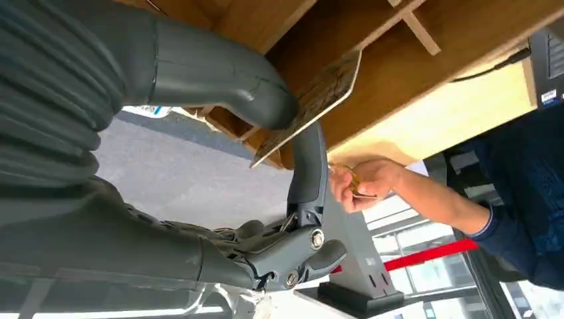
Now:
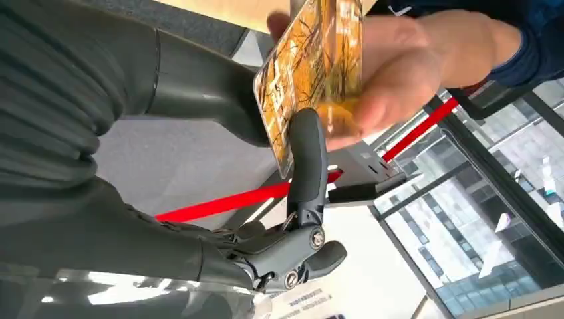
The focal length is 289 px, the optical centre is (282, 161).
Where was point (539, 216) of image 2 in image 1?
out of view
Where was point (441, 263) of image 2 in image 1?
out of view
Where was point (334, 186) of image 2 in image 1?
[328, 279]
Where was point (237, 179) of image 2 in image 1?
[242, 214]
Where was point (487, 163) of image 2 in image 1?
[497, 301]
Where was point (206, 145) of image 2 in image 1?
[226, 176]
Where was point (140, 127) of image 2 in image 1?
[173, 142]
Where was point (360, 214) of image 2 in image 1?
hidden
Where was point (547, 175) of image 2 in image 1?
out of view
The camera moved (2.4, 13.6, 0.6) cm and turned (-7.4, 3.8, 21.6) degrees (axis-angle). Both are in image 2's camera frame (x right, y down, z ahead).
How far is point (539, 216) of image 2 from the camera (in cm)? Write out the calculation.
Match in image 1: out of view, so can't triangulate
Depth ≈ 261.1 cm
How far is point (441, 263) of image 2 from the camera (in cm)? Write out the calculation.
Match in image 1: out of view, so can't triangulate
Depth ≈ 359.2 cm
